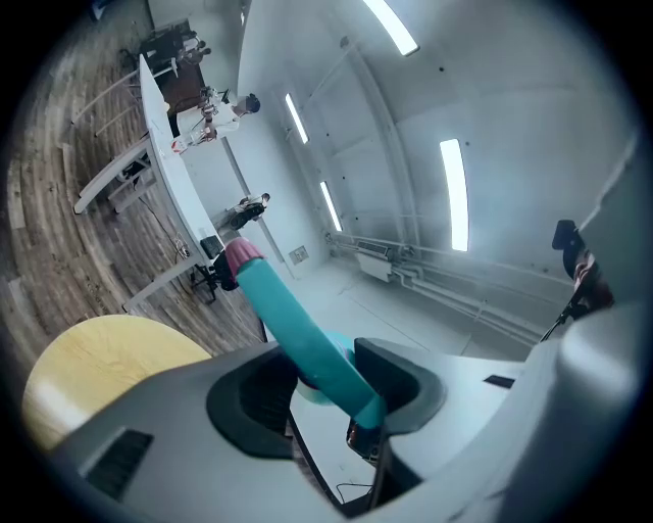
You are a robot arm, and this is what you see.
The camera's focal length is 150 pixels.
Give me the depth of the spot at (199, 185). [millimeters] 3413 mm
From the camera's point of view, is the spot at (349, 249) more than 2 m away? yes
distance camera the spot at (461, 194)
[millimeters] 1345 mm
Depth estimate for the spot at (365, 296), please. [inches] 146.7 in
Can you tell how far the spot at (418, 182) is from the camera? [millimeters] 2447 mm
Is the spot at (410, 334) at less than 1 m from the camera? no
